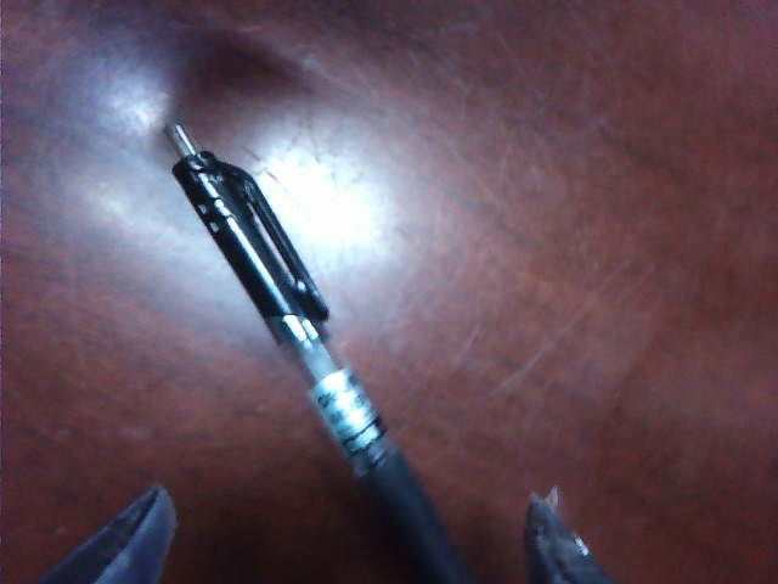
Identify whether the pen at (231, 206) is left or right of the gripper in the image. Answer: Left
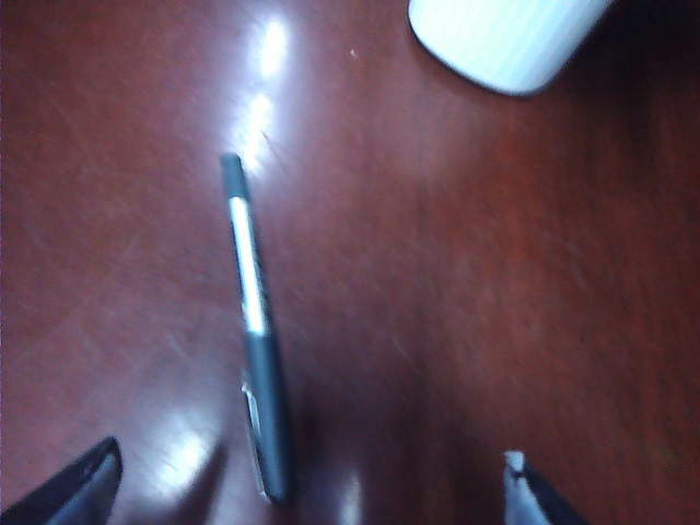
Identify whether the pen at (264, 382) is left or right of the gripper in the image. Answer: Left
